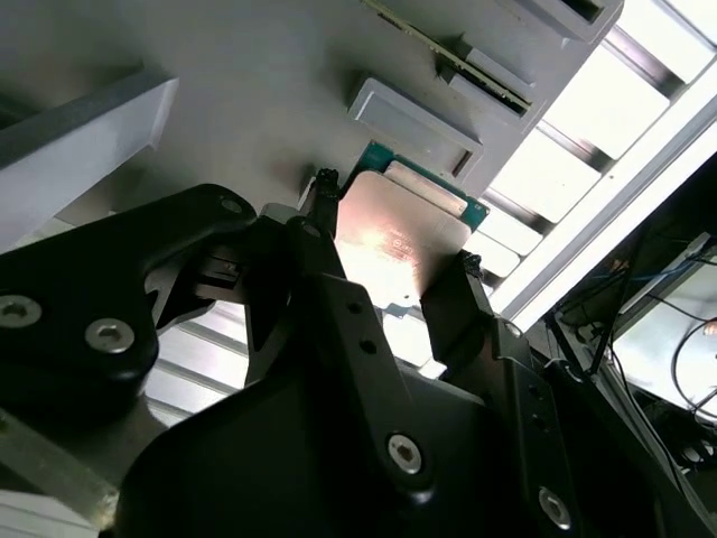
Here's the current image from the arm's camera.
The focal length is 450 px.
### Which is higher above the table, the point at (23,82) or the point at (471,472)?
point at (471,472)

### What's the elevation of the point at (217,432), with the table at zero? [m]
0.159

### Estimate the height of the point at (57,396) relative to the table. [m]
0.159

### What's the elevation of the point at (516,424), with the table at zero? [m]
0.148

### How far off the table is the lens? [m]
0.196

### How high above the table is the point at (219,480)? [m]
0.166

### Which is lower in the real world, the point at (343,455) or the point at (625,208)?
point at (625,208)

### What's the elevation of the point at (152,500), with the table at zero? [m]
0.170

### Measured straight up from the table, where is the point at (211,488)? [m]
0.167

